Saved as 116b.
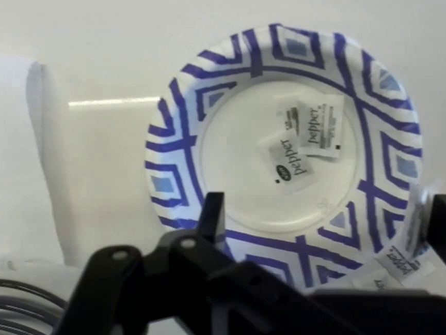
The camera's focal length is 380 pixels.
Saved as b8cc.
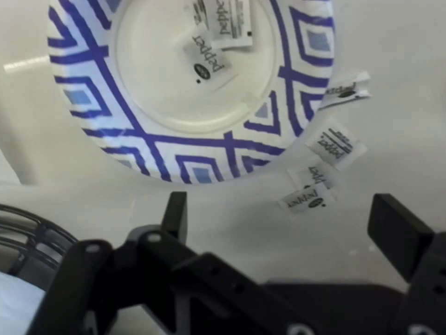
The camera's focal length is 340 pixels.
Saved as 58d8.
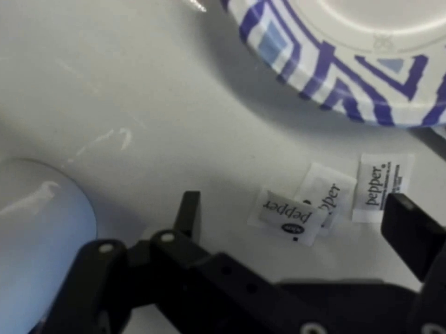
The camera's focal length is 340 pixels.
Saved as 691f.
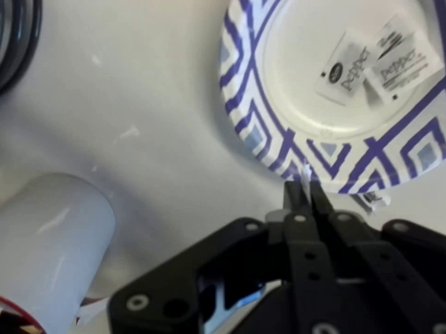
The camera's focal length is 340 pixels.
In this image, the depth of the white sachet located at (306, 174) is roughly 16.9 centimeters.
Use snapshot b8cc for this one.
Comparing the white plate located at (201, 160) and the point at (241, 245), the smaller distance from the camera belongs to the white plate located at (201, 160).
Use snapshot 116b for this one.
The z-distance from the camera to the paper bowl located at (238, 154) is 23.5 centimeters.
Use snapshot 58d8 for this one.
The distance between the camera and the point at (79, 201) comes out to 18.3 centimeters.
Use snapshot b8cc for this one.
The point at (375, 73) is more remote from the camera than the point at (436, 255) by 12.0 centimeters.
